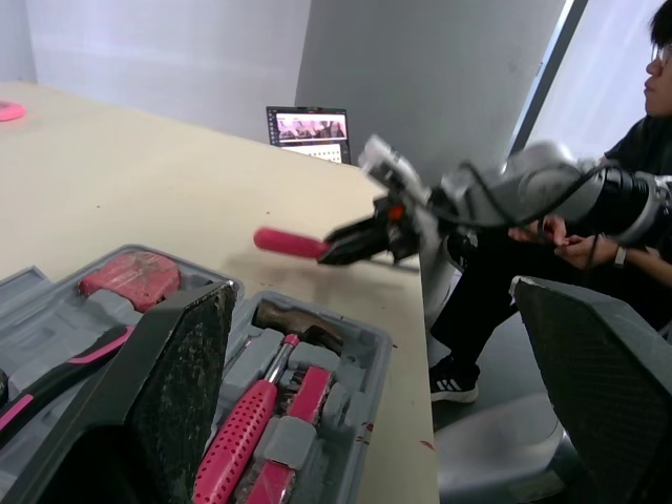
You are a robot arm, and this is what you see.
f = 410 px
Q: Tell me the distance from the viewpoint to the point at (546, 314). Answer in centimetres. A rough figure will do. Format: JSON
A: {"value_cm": 9}
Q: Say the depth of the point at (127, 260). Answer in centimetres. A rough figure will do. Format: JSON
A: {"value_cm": 33}
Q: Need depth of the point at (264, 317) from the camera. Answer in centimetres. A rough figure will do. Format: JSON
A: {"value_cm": 31}
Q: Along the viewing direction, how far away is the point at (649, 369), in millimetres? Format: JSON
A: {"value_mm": 60}
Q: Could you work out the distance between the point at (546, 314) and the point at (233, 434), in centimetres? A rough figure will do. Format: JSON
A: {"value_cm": 19}
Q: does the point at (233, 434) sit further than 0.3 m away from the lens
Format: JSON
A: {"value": false}
